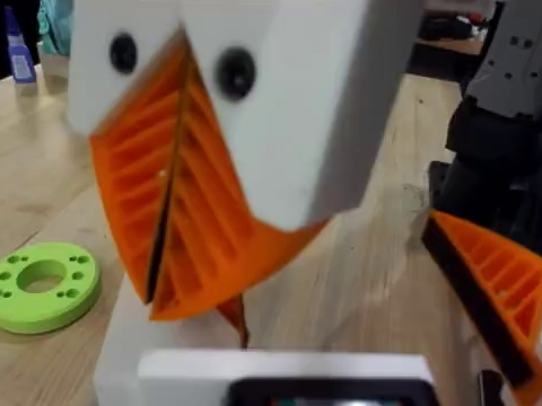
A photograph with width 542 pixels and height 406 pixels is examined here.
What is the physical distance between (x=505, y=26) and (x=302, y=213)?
1.245 feet

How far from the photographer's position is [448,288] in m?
0.413

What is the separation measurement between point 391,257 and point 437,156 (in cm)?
26.3

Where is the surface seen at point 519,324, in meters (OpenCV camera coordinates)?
(0.099, 0.049, 0.174)

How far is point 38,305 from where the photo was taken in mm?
302

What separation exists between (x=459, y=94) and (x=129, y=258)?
873 millimetres

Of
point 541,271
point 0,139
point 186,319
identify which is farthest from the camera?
point 0,139

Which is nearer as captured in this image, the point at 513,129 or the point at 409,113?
the point at 513,129

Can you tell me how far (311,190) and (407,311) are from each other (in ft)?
1.076

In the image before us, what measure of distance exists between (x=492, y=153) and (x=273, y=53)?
39.7 centimetres

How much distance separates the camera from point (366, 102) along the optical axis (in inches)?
3.60

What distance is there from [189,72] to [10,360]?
0.937ft

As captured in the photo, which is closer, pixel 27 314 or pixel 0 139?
pixel 27 314

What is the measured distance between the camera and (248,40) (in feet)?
0.287

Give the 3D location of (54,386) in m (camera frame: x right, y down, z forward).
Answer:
(-0.152, 0.129, 0.276)

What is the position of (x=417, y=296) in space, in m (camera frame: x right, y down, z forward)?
(0.136, 0.088, 0.399)

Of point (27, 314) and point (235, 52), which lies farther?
point (27, 314)

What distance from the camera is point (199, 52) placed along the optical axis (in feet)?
0.314

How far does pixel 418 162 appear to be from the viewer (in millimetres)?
610

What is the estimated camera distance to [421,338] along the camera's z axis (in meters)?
0.359

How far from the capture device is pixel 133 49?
112 mm

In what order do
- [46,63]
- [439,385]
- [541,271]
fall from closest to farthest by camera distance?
[541,271] → [439,385] → [46,63]

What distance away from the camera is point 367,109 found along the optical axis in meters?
0.093
